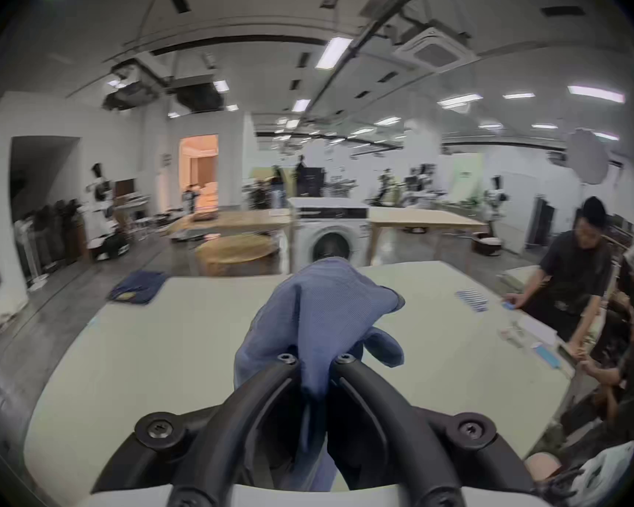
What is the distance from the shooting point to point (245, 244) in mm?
1916

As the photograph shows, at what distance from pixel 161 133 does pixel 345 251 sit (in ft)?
19.536

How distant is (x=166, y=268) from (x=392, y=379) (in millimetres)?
2744

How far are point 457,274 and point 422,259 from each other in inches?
77.99

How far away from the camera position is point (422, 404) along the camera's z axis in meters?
0.400

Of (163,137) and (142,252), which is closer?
(142,252)

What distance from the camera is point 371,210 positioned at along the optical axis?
7.079 ft

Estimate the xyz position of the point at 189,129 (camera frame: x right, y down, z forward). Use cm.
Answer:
(-365.7, -358.5, 463.5)

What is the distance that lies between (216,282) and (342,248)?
1.031 m

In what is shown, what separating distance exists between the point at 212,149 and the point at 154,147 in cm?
181.5

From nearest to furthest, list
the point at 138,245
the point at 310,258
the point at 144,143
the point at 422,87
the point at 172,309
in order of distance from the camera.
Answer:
the point at 172,309
the point at 310,258
the point at 138,245
the point at 144,143
the point at 422,87

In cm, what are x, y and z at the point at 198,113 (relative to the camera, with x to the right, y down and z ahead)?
(-341.0, -405.5, 453.2)

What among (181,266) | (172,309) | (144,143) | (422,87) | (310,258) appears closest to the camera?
(172,309)

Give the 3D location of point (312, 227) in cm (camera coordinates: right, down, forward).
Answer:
(-2.9, -19.1, 153.1)

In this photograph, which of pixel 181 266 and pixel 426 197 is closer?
pixel 181 266

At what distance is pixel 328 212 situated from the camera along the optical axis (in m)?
1.518

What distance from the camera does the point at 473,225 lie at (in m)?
2.011

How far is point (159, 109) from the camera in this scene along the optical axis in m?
3.607

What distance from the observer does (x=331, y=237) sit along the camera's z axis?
63.84 inches

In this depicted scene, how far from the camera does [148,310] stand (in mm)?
651

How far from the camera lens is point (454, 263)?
2820 millimetres

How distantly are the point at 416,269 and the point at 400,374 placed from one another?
2.731ft

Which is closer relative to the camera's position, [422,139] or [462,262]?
[462,262]
